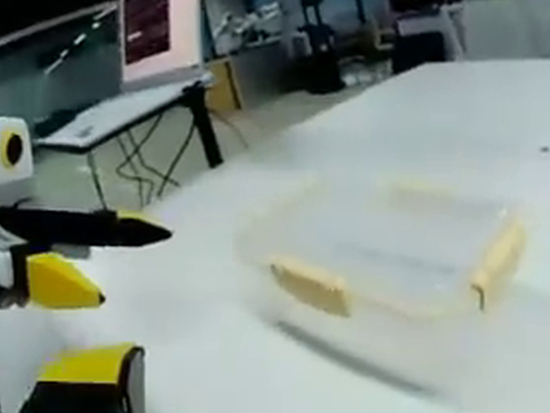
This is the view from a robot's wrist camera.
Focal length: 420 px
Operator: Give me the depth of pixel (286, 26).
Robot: Estimated at 5.077 m.
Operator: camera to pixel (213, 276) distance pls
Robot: Its depth is about 0.400 m.
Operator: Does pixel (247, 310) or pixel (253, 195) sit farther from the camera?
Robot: It's pixel (253, 195).
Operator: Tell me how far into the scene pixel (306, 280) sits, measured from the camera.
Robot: 0.230 m from the camera.
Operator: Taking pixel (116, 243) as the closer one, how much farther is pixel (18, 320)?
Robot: Roughly 0.095 m farther from the camera.
